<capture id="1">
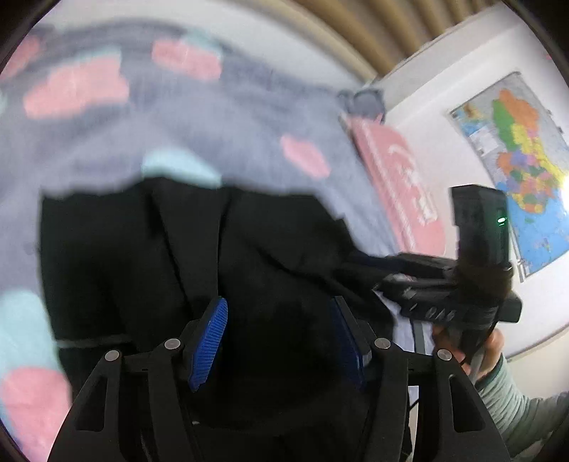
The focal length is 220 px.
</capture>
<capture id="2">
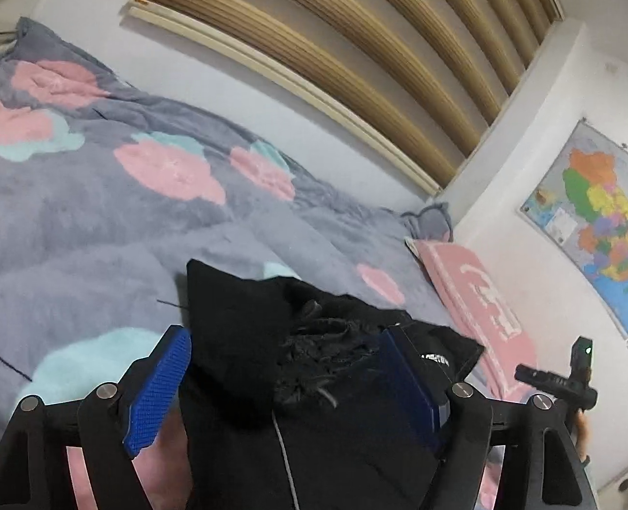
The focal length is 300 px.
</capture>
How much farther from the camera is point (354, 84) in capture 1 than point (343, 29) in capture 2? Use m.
0.115 metres
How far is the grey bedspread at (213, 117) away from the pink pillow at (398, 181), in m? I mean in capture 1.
0.672 metres
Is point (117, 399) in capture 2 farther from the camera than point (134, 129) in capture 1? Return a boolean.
False
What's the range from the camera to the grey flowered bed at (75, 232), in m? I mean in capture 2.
0.265 metres
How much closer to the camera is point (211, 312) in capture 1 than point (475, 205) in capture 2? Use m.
1.100 metres
